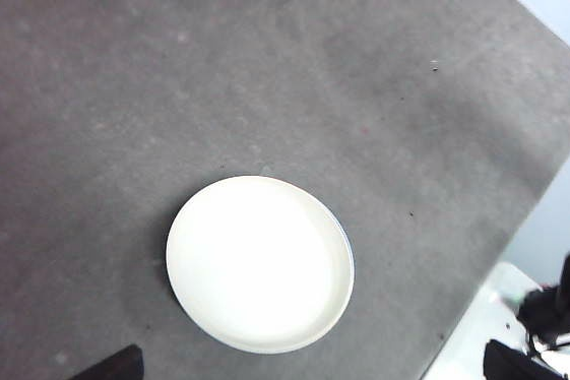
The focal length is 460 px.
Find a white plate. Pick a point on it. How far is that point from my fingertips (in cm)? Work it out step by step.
Where the fingertips would meet: at (319, 355), depth: about 12.3 cm
White plate: at (259, 263), depth: about 51.2 cm
Ahead = object depth - fingertip depth = 51.2 - 12.3 = 38.9 cm
Right of the fingertips: about -6.3 cm
Down from the fingertips: about -0.8 cm
Distance = sqrt(ahead^2 + right^2 + down^2) = sqrt(38.9^2 + (-6.3)^2 + (-0.8)^2) = 39.4 cm
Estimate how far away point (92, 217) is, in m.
0.488
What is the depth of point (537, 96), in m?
0.761
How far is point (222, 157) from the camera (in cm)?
55.8
